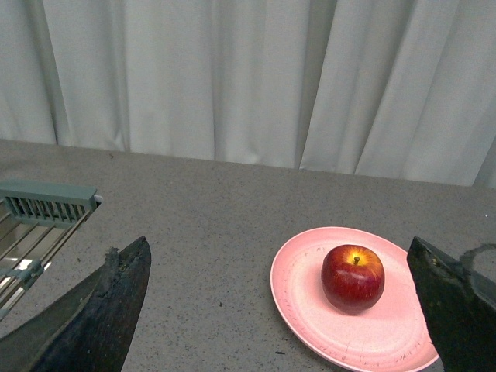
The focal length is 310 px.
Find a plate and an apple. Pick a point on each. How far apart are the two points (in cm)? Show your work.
Plate: pixel (386, 339), depth ≈ 37.4 cm
Apple: pixel (352, 274), depth ≈ 36.6 cm
Difference across the image ≈ 9.3 cm
Depth difference = 37.4 − 36.6 = 0.8 cm
Straight-line distance = √(difference across the image² + depth difference²) = √(9.3² + 0.8²) = 9.3 cm
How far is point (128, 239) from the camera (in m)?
0.508
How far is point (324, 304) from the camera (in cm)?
41.0
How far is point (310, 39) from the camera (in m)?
0.588
